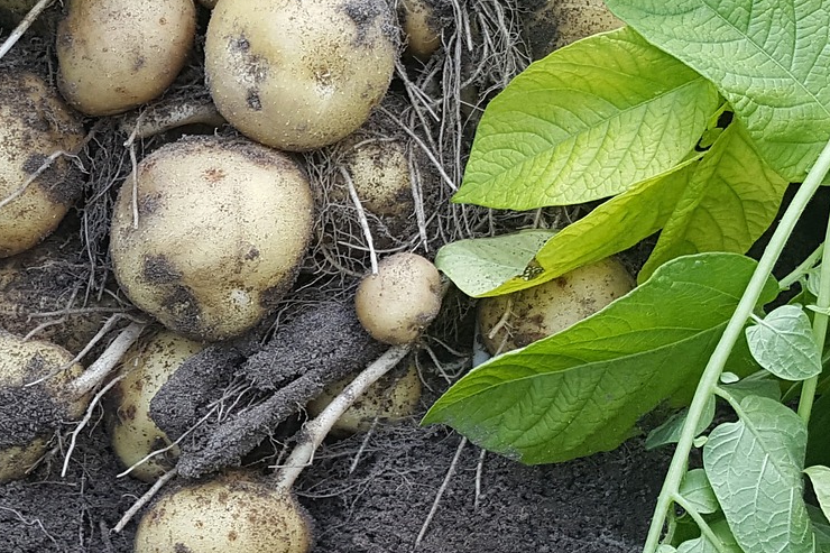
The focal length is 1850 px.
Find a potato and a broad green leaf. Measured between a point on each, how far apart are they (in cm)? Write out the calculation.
Potato: pixel (211, 234), depth ~ 62.5 cm
Broad green leaf: pixel (600, 366), depth ~ 58.1 cm
Gap across the image ~ 13.0 cm
Depth gap = 62.5 - 58.1 = 4.4 cm
Straight-line distance = sqrt(gap across the image**2 + depth gap**2) = sqrt(13.0**2 + 4.4**2) = 13.7 cm
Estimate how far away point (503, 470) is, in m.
0.63
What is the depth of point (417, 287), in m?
0.62
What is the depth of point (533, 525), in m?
0.62
